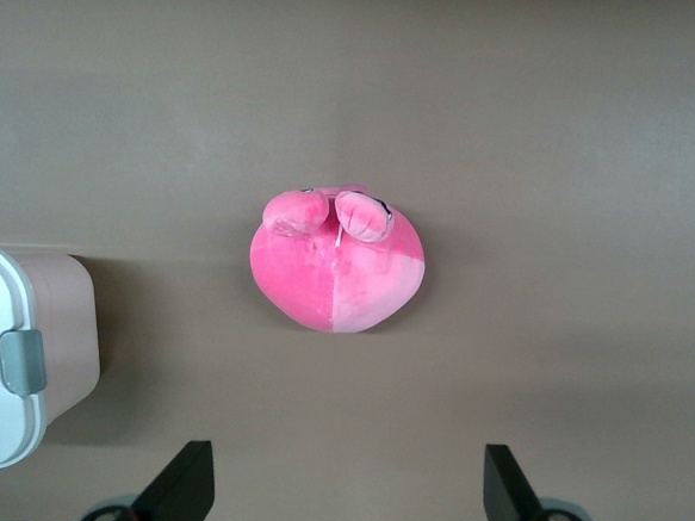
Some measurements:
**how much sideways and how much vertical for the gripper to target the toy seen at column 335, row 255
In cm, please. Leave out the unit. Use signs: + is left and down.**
[3.3, -5.8]

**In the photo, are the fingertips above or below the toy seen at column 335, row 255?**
below

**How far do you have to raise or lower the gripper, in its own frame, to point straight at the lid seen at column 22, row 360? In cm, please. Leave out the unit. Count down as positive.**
4.2

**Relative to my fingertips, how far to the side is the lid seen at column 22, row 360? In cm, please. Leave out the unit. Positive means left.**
33.5

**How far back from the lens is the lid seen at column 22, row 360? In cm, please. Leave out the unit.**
43.9

